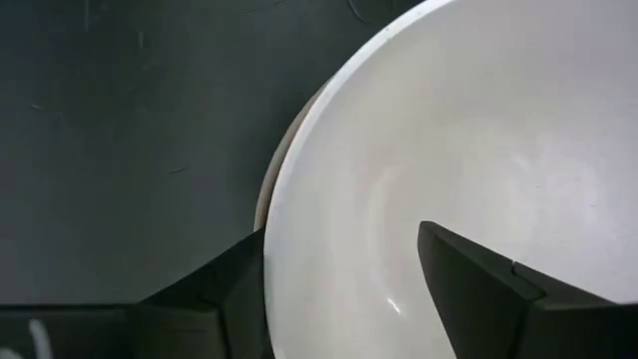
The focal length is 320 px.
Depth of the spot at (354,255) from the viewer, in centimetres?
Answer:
That's 12.8 centimetres.
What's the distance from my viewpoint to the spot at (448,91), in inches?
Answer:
That's 4.6 inches.
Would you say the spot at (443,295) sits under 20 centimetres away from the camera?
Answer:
yes
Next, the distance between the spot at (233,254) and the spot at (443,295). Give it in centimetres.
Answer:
approx 5.8 centimetres
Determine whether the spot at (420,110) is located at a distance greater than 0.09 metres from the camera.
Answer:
yes
